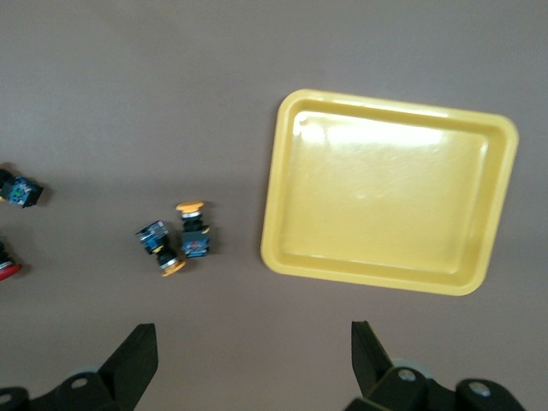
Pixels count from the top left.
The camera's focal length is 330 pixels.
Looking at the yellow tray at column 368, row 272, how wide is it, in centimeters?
Approx. 33.2 centimetres.

